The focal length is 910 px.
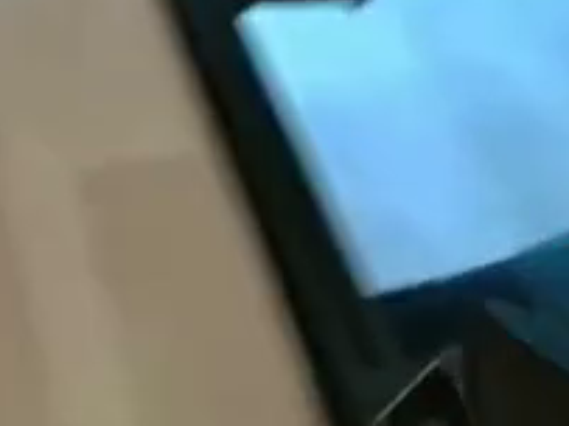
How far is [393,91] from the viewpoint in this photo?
5.195 ft

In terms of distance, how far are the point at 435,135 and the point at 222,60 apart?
1.246m

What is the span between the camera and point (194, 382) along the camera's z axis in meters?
0.241

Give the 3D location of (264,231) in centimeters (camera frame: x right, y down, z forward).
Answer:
(-0.7, 0.5, 28.1)

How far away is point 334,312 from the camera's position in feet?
0.859

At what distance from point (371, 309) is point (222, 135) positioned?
0.078 m

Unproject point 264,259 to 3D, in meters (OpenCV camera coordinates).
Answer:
(-0.007, 0.014, 0.274)

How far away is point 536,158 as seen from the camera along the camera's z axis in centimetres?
157.2

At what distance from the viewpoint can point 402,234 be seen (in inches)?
54.19

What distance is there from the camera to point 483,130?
157.9 cm

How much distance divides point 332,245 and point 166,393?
0.233 feet

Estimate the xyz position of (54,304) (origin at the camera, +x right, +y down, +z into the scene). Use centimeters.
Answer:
(-6.3, 2.5, 24.3)

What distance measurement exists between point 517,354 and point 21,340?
16.5cm

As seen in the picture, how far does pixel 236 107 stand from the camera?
30.4 centimetres

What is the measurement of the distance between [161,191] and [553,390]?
0.199 metres

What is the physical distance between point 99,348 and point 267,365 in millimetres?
46

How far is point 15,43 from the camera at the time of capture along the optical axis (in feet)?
0.996

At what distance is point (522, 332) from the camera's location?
0.101 meters
